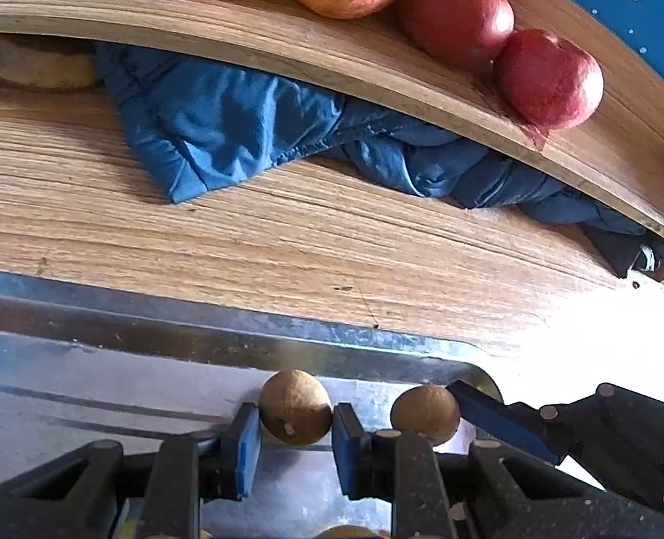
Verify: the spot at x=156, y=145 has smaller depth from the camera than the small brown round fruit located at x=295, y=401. No.
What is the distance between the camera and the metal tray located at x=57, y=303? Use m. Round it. 0.15 m.
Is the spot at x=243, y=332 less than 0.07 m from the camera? No.
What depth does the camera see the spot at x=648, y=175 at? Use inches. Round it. 13 in.
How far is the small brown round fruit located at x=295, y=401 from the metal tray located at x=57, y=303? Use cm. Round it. 10 cm.
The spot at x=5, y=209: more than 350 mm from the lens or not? No.
